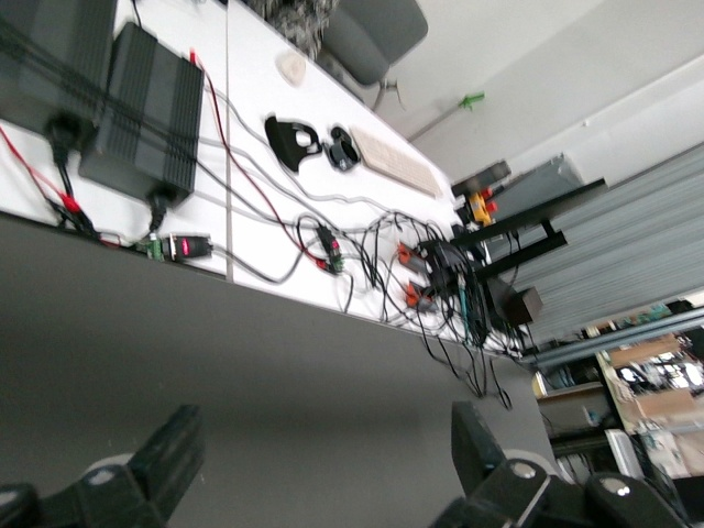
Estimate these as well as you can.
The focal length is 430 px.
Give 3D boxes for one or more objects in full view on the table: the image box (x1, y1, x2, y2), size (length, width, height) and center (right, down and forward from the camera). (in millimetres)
- black power supply: [79, 22, 204, 206]; [227, 117, 59]; [-271, -189, 560] mm

